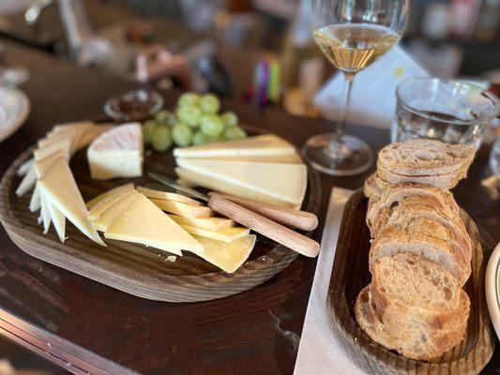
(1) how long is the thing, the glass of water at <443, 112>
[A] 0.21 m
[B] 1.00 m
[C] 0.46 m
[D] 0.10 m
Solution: D
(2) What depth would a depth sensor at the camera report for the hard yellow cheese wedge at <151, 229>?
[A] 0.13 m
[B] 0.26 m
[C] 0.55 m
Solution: C
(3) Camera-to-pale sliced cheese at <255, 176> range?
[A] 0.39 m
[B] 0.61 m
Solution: B
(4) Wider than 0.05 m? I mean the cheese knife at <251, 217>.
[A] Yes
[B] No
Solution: B
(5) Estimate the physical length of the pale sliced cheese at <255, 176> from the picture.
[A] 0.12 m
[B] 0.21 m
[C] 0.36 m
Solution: A
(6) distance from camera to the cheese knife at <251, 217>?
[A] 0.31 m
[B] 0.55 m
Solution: B
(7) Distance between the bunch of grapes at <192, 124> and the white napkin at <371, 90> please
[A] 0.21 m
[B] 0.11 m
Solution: A
